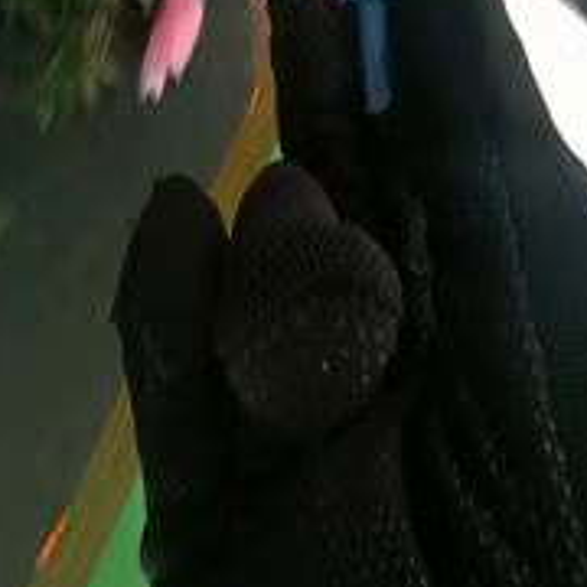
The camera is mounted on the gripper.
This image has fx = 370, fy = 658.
Can you tell if pixel (122,487) is more than 0.8 m away from the camera? (yes/no)
no
How far off is pixel (220,441) from whoever took this picture (meters)?
0.07
What's the range from the camera to pixel (565,337) (meters)?
0.06
I'd like the distance from the camera to pixel (559,301). (in meters)
0.06
Camera-to-pixel (559,262) range (meters)?
0.06
Can you measure pixel (220,441) to pixel (122,487) (meters)?
0.40
Along the viewing direction, how far away is pixel (497,278) (meters)?
0.06
At what distance from the camera does pixel (484,92) appear (meters)?
0.07
